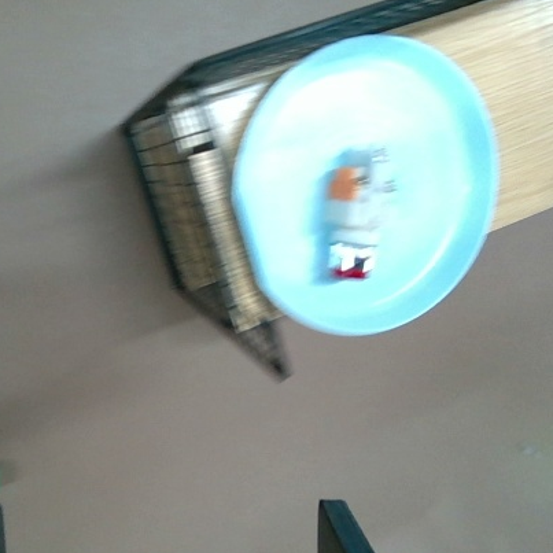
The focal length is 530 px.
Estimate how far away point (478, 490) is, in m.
0.672
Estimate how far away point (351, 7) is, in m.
0.486
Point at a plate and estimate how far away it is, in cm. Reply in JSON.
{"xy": [372, 91], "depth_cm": 33.6}
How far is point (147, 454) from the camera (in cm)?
54.0
